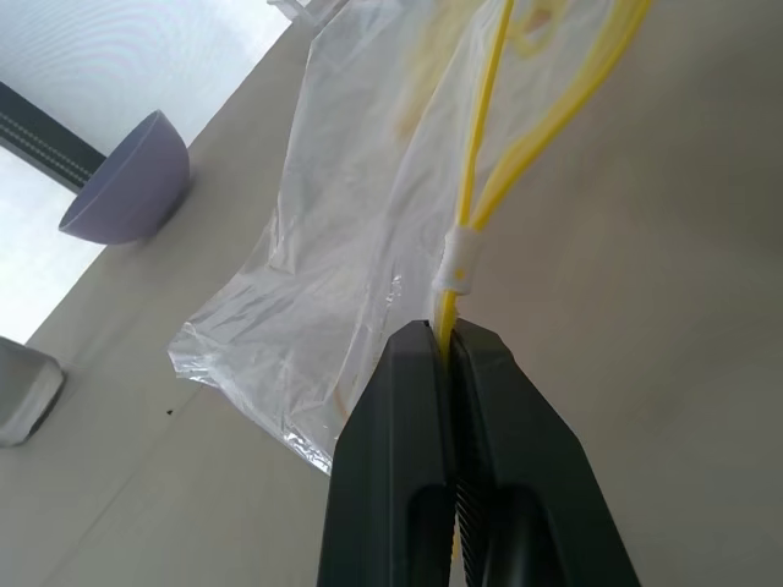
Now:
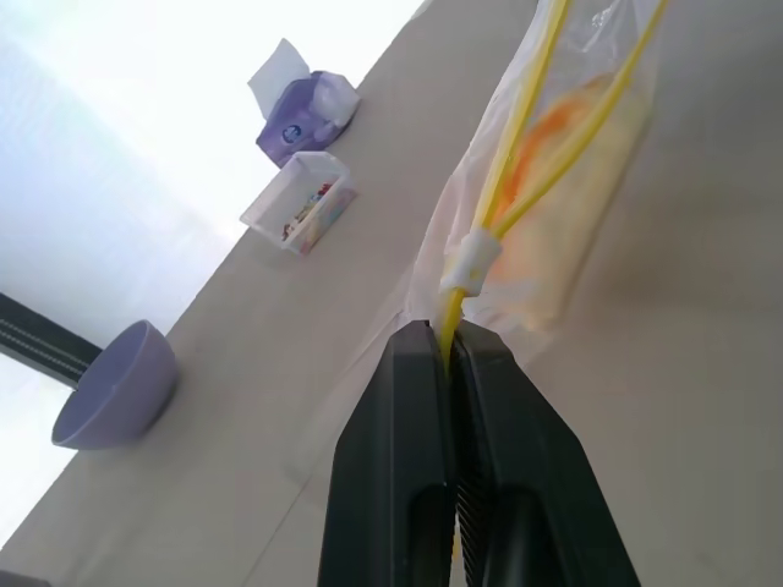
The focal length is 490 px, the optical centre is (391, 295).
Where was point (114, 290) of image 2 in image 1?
[137, 107]
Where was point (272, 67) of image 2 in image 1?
out of view
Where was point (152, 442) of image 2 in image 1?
[160, 238]
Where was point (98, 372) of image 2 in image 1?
[109, 169]
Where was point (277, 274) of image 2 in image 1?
[305, 63]
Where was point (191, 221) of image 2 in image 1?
[220, 36]
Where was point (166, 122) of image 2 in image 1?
out of view
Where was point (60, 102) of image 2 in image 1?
out of view
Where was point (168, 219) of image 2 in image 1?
[194, 30]
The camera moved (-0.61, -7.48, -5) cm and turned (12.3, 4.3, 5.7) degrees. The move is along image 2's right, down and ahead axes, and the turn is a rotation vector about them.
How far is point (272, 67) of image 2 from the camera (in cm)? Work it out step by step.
In image 1: out of view, so can't triangulate
Depth by eye ≈ 62.2 cm
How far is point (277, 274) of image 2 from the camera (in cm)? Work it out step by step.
In image 1: (305, 63)
Lens distortion: small
Corrected for the turn = (305, 63) rotated by (-12.3, -4.3, -5.7) degrees = (258, 189)
Parallax in y = 189 - 274 = -85 px
Pixels from centre = 189 - 295 = -106 px
Depth = (focal length * move down - pixels from centre * move ahead) / parallax = (490 * (-7.48) - (-106) * (-5)) / (-85) = (-3665.2 - 530) / (-85) = -4195.2 / (-85) = 49.4 cm
